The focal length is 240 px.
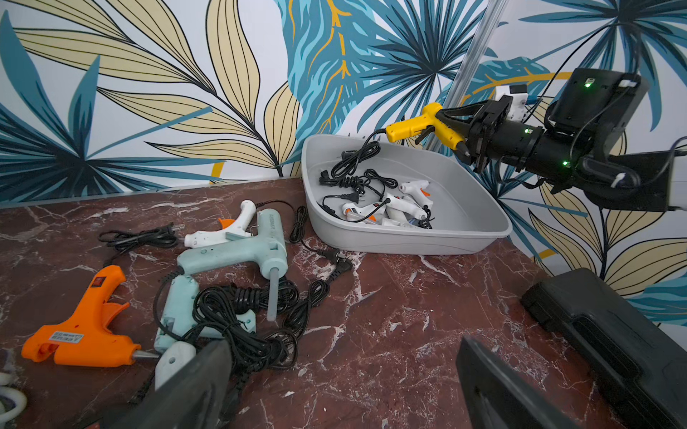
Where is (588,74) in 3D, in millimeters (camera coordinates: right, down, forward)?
(287, -152, 280)

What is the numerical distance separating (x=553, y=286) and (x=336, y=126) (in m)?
0.568

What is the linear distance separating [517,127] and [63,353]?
612 millimetres

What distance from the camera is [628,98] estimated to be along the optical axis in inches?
10.44

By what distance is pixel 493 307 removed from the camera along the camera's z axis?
47.1 centimetres

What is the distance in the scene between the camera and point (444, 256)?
542mm

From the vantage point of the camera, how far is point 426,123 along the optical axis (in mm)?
445

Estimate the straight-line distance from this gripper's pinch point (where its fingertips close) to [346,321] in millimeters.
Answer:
302

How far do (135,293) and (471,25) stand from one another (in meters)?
0.913

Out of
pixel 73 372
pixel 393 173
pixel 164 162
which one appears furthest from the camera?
pixel 393 173

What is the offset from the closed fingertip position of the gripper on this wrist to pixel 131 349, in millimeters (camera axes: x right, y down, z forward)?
(-238, 93, 174)

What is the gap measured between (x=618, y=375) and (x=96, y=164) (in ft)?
3.044

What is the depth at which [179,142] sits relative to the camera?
1.546 ft

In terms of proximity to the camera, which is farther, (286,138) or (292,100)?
(286,138)

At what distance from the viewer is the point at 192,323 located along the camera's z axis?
297mm

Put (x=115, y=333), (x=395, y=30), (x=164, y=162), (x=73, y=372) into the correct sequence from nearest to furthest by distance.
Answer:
(x=73, y=372)
(x=115, y=333)
(x=164, y=162)
(x=395, y=30)

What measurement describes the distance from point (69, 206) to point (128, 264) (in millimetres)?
167

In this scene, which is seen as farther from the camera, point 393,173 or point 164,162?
point 393,173

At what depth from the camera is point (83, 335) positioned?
0.266m

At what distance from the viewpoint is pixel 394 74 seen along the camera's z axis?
627 millimetres

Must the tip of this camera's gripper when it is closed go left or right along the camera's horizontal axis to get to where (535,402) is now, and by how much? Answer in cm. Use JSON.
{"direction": "right", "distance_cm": 5.0}

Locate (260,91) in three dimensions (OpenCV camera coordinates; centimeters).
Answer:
(-16.9, -23.3, 49.1)

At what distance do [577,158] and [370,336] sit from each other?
1.174 feet

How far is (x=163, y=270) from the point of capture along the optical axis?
14.32 inches

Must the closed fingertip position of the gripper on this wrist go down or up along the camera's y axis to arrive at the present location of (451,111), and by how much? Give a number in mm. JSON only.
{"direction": "up", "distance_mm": 213}

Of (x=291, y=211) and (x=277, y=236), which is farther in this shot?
(x=291, y=211)

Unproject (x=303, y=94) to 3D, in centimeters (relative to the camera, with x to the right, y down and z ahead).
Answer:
(-8.8, -25.0, 53.9)
